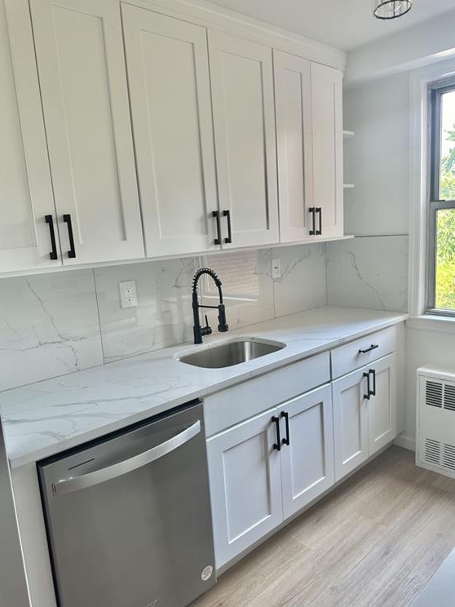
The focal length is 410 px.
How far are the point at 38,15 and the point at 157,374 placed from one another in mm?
1303

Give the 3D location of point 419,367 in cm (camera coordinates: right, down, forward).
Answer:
(119, 40, 254)

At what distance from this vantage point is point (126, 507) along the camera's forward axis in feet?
4.32

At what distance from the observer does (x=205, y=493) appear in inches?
61.1

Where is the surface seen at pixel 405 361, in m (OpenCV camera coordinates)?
(1.15, 0.37, 2.64)

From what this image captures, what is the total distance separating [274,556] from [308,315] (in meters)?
1.37

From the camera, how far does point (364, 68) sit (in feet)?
7.79

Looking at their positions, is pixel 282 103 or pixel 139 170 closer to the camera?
pixel 139 170

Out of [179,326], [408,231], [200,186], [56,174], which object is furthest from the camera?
[408,231]

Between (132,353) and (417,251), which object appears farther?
(417,251)

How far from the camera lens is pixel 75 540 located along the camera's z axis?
121 centimetres

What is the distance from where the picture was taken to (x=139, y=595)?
4.53 feet

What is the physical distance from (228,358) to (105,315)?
70cm

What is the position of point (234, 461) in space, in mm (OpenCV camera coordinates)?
(28, 646, 1672)

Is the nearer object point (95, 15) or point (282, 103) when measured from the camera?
point (95, 15)

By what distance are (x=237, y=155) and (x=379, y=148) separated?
1160mm

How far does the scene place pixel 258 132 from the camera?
1.98 meters

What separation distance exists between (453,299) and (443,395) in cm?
58

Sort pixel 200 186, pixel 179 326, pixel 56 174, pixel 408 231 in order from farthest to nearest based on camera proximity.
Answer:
pixel 408 231
pixel 179 326
pixel 200 186
pixel 56 174

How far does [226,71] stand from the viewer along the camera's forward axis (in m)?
1.82

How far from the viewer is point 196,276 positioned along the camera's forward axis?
203cm

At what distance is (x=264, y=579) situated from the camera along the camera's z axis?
1.77 m

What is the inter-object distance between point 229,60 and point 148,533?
1.94 meters
